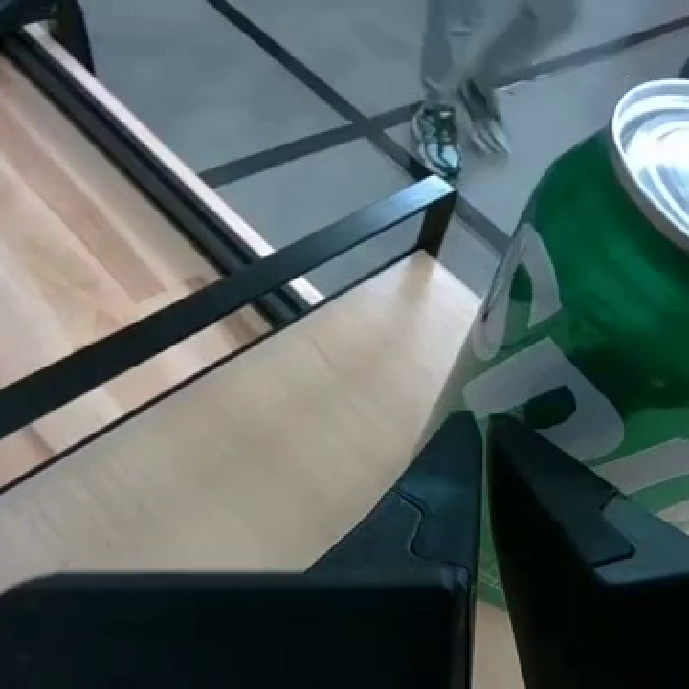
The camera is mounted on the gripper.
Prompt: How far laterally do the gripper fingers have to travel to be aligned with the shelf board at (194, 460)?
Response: I'd say 7.8 cm left.

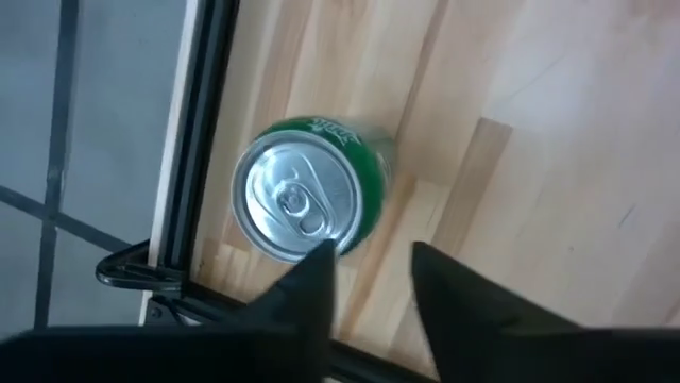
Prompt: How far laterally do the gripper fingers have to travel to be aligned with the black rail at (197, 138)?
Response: I'd say 12.0 cm left.

